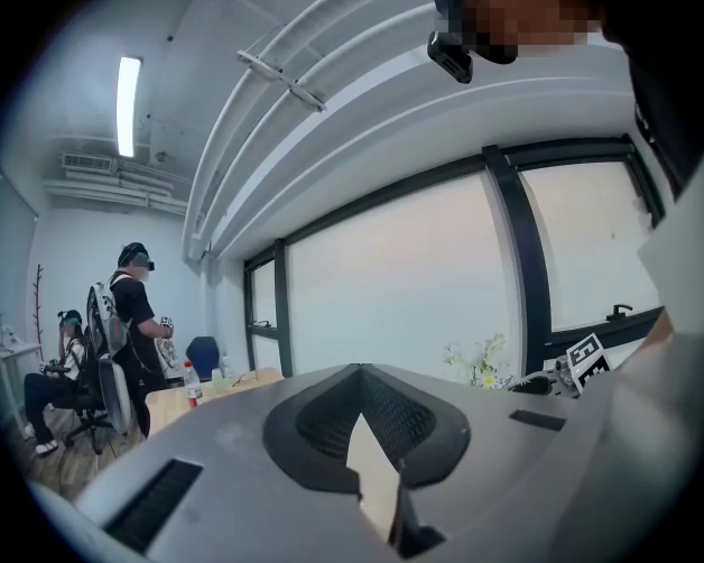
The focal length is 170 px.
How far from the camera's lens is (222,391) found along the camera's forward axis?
623mm

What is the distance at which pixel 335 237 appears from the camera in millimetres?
1170

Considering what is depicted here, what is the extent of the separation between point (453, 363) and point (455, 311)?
0.850 feet

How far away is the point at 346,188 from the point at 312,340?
3.570 feet

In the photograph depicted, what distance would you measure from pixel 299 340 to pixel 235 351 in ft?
3.475

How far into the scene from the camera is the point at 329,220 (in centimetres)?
114.3

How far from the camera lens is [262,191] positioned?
3.577 ft

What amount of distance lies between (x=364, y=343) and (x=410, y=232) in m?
0.694

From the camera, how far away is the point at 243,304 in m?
1.895

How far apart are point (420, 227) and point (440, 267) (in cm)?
23.5

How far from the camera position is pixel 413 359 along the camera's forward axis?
2.661ft

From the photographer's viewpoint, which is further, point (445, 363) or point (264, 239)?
point (264, 239)

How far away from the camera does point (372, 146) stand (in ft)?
1.951

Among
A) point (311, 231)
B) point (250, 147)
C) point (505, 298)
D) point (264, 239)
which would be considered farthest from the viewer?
point (264, 239)

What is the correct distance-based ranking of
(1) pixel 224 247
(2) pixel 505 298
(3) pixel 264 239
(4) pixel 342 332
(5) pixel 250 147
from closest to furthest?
(2) pixel 505 298 < (5) pixel 250 147 < (4) pixel 342 332 < (3) pixel 264 239 < (1) pixel 224 247

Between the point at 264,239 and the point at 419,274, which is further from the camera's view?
the point at 264,239

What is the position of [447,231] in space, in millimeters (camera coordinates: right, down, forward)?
(467, -245, 742)

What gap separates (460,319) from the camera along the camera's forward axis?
0.692 m

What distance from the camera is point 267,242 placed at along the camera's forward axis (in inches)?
59.53

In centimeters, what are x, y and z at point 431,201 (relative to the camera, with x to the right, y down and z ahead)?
(41.3, -42.3, 79.2)

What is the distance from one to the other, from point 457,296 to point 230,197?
5.236 feet

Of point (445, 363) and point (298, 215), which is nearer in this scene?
point (445, 363)

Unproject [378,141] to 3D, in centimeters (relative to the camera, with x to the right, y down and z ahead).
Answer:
(10.5, -57.3, 57.4)
